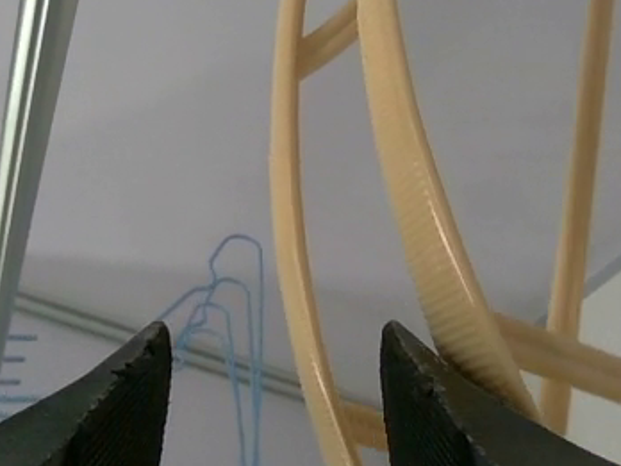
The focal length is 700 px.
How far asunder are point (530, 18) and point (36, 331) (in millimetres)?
757

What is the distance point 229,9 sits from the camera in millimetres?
640

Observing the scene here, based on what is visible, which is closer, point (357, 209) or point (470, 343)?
point (470, 343)

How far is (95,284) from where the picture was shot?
956mm

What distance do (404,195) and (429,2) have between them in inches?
21.32

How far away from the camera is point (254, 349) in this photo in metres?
1.029

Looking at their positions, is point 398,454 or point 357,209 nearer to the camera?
point 398,454

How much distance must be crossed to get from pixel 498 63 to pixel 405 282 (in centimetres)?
33.2

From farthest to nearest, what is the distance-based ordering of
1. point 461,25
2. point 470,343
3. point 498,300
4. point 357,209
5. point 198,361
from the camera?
point 198,361, point 498,300, point 357,209, point 461,25, point 470,343

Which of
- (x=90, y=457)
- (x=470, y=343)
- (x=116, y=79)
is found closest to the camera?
(x=90, y=457)

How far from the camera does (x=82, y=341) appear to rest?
99.7cm

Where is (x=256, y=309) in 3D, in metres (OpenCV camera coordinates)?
(-0.076, 0.107, 0.970)

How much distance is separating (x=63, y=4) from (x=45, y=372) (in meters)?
0.800

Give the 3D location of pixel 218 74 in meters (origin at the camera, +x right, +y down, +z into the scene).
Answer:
(-0.091, -0.157, 0.692)

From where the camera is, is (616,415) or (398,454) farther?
(616,415)

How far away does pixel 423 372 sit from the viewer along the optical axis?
4.43 inches

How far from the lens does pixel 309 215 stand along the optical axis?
32.58 inches

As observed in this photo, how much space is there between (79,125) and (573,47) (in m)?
0.506

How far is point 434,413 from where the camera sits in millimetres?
98

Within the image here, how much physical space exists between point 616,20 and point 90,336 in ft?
2.564

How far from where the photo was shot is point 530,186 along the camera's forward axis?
2.516 ft

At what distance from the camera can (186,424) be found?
3.272 feet

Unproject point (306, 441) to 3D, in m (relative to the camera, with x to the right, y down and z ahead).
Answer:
(-0.007, 0.318, 1.062)
